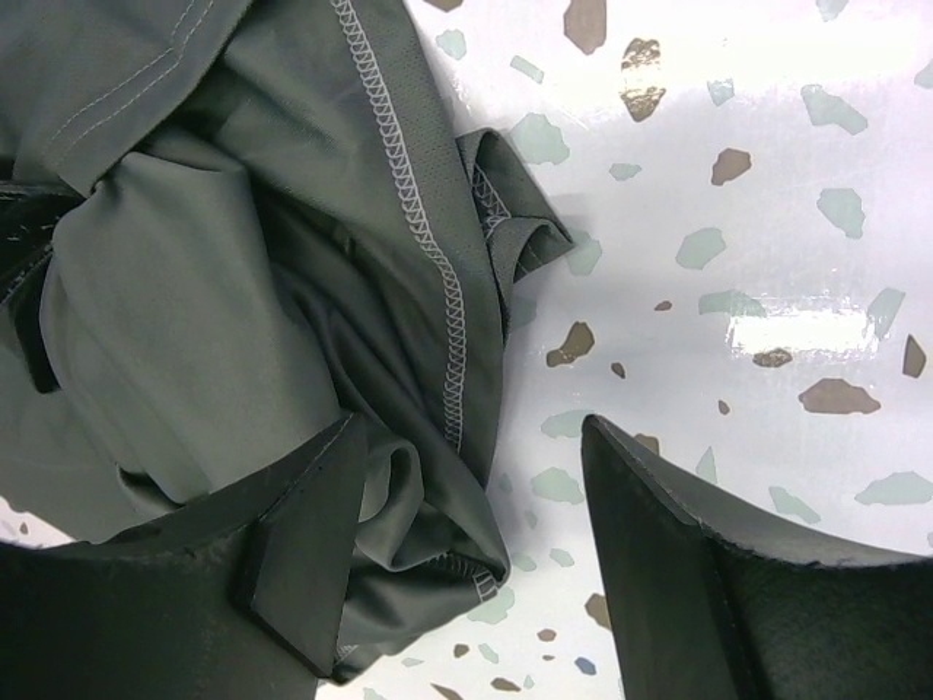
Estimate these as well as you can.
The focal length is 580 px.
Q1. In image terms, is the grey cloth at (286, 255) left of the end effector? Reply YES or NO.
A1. YES

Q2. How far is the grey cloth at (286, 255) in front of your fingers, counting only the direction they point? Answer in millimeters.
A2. Around 58mm to go.

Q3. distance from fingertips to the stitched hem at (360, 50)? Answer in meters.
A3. Around 0.116m, I'd say.

